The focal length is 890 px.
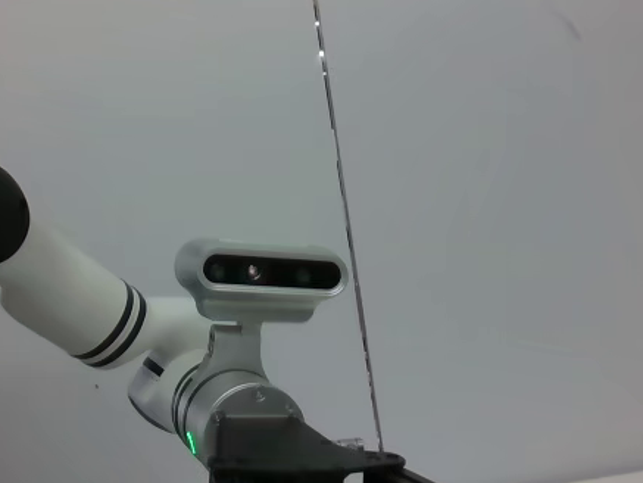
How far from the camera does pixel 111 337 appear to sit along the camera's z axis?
1.723 feet

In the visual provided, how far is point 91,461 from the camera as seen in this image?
32.43 inches

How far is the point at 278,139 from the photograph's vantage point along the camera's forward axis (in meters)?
0.821

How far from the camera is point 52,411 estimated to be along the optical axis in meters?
0.819

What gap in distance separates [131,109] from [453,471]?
1.487 ft

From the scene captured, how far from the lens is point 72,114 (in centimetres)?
80.5

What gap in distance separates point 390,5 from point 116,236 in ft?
1.084

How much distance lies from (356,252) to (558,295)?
0.195 metres

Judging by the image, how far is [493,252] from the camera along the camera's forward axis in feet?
2.766

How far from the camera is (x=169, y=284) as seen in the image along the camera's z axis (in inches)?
32.33

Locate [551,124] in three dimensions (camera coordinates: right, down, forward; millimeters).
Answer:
(215, -110, 840)

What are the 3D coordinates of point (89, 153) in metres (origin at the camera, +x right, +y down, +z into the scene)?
(-0.212, -0.080, 0.808)

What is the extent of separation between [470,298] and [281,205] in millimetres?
198

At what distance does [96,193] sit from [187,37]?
0.543 ft

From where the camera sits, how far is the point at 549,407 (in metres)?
0.856

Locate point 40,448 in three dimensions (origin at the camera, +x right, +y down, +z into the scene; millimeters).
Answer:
(-257, 189, 820)

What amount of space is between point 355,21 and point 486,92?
0.455ft

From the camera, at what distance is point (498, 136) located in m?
0.837
